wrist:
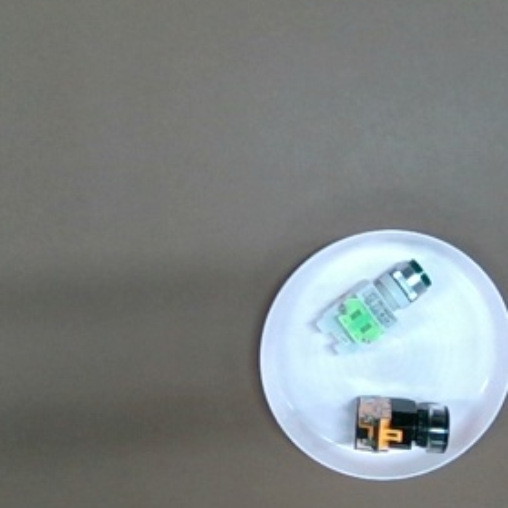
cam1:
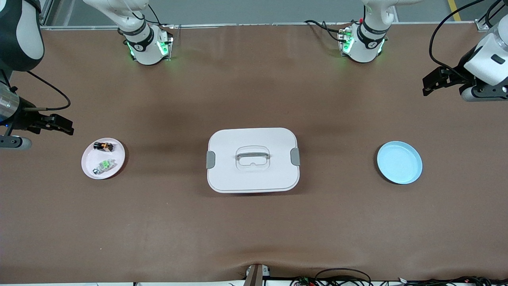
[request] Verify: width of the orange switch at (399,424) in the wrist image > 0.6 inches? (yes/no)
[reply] Yes
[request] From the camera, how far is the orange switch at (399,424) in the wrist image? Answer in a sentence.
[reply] Looking through the camera, the orange switch at (399,424) in the wrist image is about 20 inches away.
